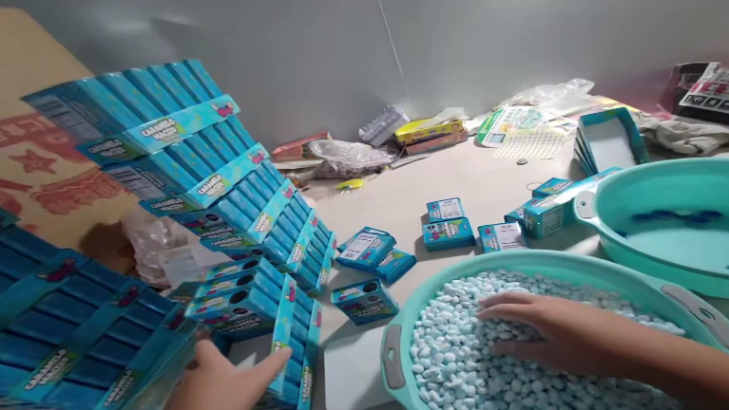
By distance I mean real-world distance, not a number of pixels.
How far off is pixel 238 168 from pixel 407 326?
0.394 meters

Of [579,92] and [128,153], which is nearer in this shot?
[128,153]

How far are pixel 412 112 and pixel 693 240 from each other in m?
0.903

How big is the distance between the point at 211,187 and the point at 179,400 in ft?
1.043

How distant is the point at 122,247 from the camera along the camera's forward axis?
74.7cm

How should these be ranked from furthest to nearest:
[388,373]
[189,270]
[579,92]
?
[579,92]
[189,270]
[388,373]

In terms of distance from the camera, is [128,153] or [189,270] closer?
[128,153]

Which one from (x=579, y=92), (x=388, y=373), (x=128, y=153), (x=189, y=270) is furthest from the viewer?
(x=579, y=92)

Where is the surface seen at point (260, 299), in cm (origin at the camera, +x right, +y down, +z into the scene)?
(-13.1, 16.2, 38.7)

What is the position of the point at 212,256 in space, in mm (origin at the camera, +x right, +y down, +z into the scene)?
(-310, 145, 650)

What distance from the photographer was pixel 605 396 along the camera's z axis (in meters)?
0.208

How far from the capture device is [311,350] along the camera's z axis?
1.466ft

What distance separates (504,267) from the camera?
15.51 inches

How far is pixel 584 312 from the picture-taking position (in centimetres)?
22.8

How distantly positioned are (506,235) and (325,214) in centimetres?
53.7

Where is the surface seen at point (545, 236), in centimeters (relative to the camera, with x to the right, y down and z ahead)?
(33.4, 7.8, 51.1)

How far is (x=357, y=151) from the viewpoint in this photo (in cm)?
100.9

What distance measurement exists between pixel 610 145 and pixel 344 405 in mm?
784

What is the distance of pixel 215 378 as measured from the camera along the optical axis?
0.282 metres

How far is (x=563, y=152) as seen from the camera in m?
0.760

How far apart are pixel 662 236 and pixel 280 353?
597mm

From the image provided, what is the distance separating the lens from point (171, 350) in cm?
50.3
